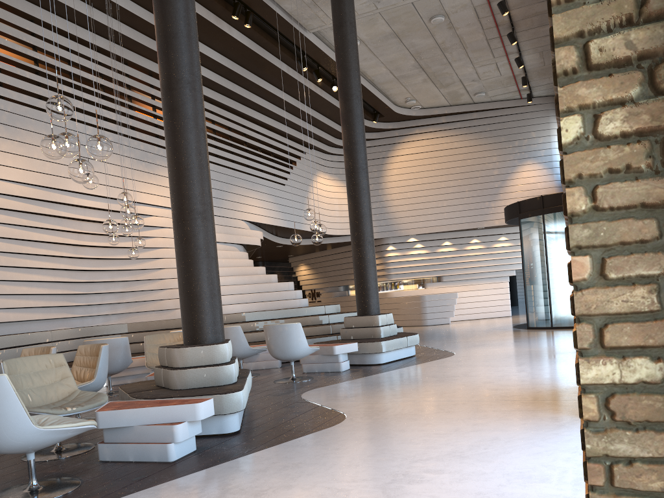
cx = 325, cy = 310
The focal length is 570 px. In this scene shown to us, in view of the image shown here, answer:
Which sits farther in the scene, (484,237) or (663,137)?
(484,237)

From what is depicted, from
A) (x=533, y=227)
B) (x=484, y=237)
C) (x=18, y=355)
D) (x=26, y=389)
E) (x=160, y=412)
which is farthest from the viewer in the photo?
(x=484, y=237)

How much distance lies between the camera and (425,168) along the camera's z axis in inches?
654

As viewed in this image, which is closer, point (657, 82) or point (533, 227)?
point (657, 82)

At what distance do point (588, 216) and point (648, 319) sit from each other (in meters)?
0.29

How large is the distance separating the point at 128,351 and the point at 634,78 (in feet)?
23.5

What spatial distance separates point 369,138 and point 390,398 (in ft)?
41.1

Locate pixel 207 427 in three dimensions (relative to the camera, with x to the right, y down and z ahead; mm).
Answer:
(-939, 933, 4566)

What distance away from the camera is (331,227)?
16.6 metres

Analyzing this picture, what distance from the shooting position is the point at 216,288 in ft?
16.9

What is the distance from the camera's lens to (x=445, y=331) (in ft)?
45.3

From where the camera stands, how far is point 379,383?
6563 mm

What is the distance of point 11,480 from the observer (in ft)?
12.5

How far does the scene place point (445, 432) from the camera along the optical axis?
4057 mm

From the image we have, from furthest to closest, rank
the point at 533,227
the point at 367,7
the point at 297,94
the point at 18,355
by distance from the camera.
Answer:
the point at 297,94, the point at 533,227, the point at 367,7, the point at 18,355

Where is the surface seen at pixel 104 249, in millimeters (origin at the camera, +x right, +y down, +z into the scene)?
(-3555, -978, 9185)

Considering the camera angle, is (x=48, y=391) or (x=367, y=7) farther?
(x=367, y=7)

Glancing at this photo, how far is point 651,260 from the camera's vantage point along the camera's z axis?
1.39 meters

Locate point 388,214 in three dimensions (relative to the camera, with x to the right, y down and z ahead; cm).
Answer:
(185, -285, 1688)

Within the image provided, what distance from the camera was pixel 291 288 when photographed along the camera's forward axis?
11.5 metres

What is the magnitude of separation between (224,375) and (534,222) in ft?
30.1

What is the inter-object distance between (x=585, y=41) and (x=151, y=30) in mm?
9372

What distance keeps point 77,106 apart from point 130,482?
6.80 meters
